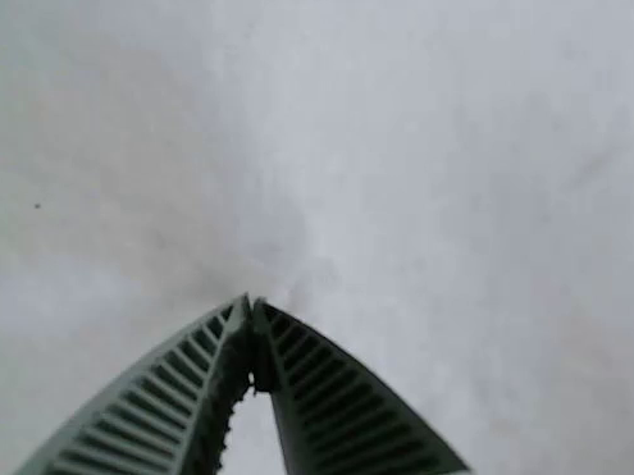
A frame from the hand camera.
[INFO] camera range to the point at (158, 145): 0.12 m
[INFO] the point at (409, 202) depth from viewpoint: 0.12 m
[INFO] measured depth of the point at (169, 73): 0.11 m
